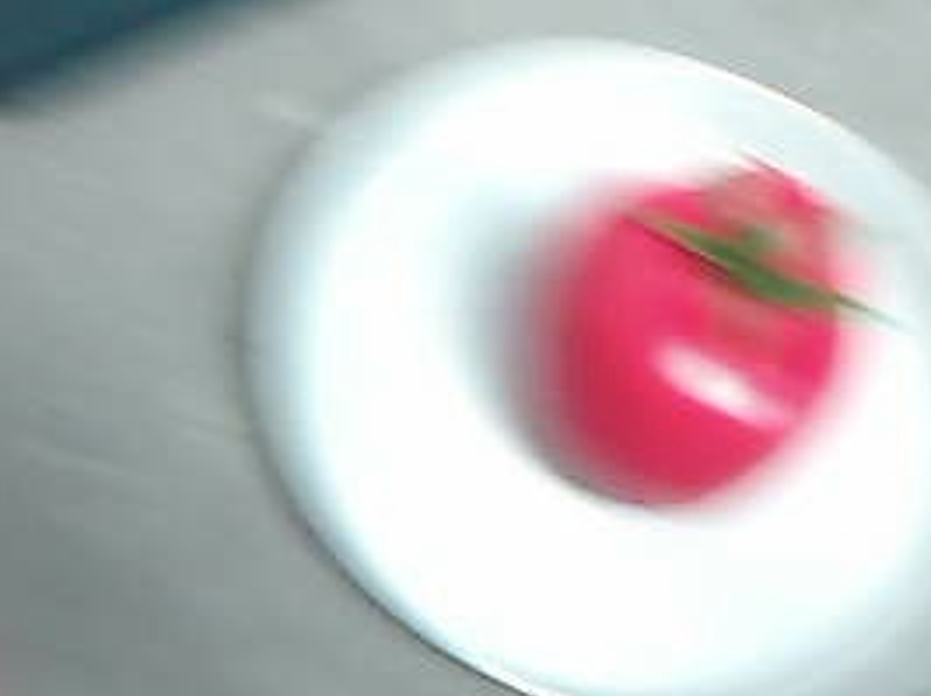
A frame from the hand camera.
Should a claim that the plate at (782, 606) takes up less space than the tomato at (698, 299) be corrected?
(A) no
(B) yes
B
Which side of centre would the plate at (782, 606) appear on in a copy of this photo wrongly mirrored left-to-right once, right or left?
(A) left
(B) right
A
Standing equally far from each, which of the tomato at (698, 299) or the plate at (782, 606) would call for the longer focal length to fill the shot?
(A) the plate
(B) the tomato
B
